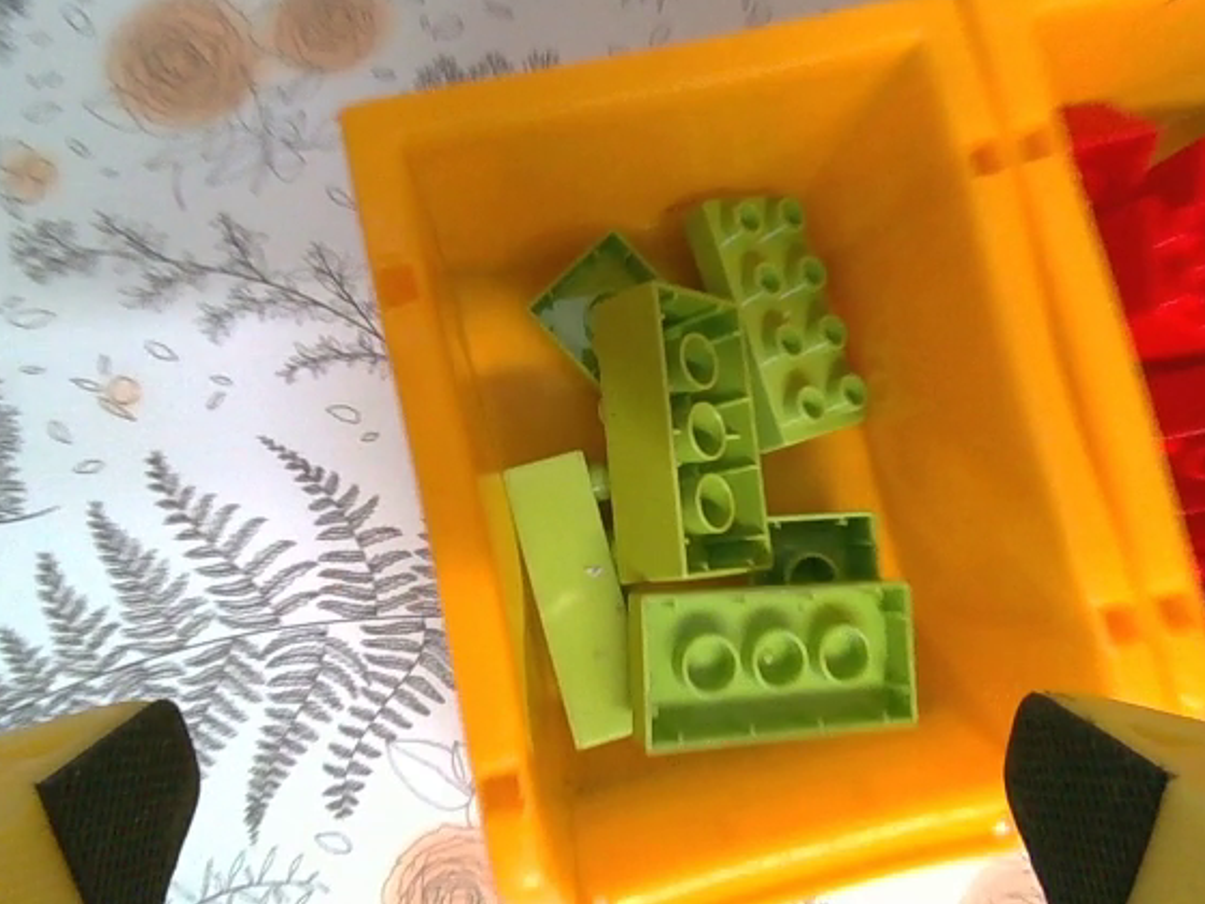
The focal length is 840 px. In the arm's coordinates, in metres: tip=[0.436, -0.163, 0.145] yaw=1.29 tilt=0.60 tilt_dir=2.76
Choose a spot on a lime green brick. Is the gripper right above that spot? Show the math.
Lime green brick: at (562, 539)
Going straight down, the gripper lands at: (567, 646)
Error right in the image ≈ -0.001 m
Error up in the image ≈ 0.024 m
Image right, in the arm's axes = (cos(yaw), sin(yaw)) = (cos(1.29), sin(1.29)) = (0.277, 0.961)
Image up, in the arm's axes = (-sin(yaw), cos(yaw)) = (-0.961, 0.277)
Move = error right × image right + error up × image up = -0.001 × (0.277, 0.961) + 0.024 × (-0.961, 0.277) = (-0.023, 0.006) m
New position = tip + move = (0.436, -0.163) + (-0.023, 0.006) = (0.413, -0.157) m
Length of the move = √((-0.023)² + 0.006²) = 0.024 m
Lined up (within 0.02 m)? 0.024 ≥ 0.02, so no
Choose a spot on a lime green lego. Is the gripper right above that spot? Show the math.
Lime green lego: at (749, 242)
Going straight down, the gripper lands at: (567, 646)
Error right in the image ≈ 0.047 m
Error up in the image ≈ 0.097 m
Image right, in the arm's axes = (cos(yaw), sin(yaw)) = (cos(1.29), sin(1.29)) = (0.277, 0.961)
Image up, in the arm's axes = (-sin(yaw), cos(yaw)) = (-0.961, 0.277)
Move = error right × image right + error up × image up = 0.047 × (0.277, 0.961) + 0.097 × (-0.961, 0.277) = (-0.080, 0.072) m
New position = tip + move = (0.436, -0.163) + (-0.080, 0.072) = (0.356, -0.091) m
Length of the move = √((-0.080)² + 0.072²) = 0.108 m
Lined up (within 0.02 m)? 0.108 ≥ 0.02, so no
